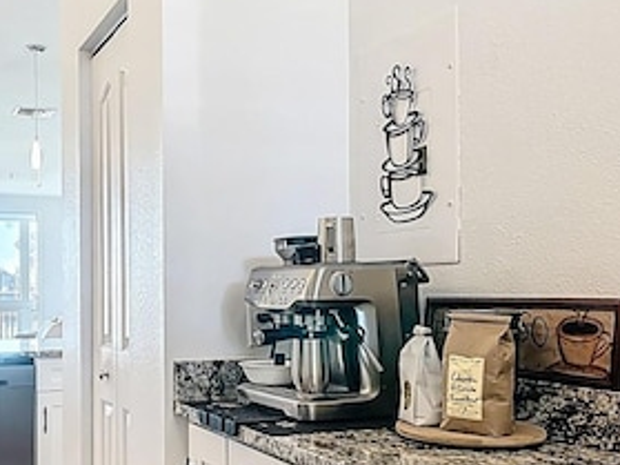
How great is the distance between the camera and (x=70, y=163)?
9.98 feet

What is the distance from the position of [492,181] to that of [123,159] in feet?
3.61

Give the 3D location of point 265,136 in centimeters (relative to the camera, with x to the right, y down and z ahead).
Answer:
(-12, -24, 222)

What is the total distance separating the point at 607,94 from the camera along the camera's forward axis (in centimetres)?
169

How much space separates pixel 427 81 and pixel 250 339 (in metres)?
0.75

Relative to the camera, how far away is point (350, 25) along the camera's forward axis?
2.37m

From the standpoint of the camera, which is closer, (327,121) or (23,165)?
(327,121)

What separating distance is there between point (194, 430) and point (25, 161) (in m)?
6.84

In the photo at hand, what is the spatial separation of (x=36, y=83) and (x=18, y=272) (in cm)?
564

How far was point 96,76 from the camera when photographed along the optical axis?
9.38ft

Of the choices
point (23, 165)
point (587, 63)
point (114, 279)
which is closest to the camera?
point (587, 63)

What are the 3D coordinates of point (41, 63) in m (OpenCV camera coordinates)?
(-1.63, -1.03, 5.05)

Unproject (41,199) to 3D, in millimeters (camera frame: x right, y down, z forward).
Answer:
(-3456, -443, 10622)

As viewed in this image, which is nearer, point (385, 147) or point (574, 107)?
point (574, 107)

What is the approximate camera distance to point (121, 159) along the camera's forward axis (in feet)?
8.32

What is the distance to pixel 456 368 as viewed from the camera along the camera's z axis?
162 centimetres

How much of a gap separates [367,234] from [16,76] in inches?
148

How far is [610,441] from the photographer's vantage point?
1.59m

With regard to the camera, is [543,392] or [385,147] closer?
[543,392]

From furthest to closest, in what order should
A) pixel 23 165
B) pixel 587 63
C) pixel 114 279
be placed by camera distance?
pixel 23 165
pixel 114 279
pixel 587 63

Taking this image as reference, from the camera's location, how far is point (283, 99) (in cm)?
225

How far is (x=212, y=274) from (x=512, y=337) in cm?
78

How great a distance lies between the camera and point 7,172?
8874 millimetres
